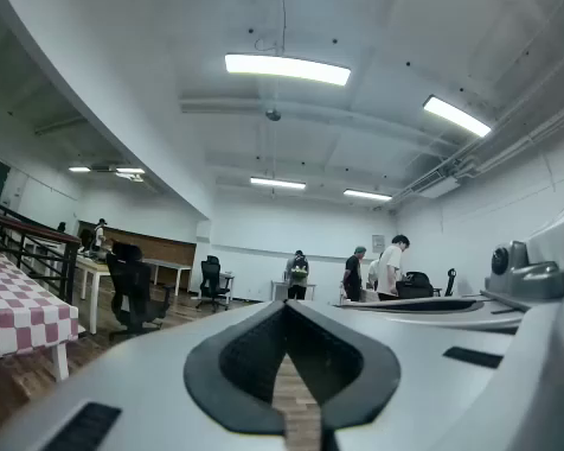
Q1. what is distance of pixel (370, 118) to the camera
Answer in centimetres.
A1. 239.6

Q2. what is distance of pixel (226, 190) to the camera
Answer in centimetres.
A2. 492.9

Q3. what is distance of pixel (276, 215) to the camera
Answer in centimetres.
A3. 487.2

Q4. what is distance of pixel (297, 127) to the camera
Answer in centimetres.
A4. 292.3

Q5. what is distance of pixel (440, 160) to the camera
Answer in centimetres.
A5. 304.5

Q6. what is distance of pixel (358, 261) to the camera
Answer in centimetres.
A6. 349.1

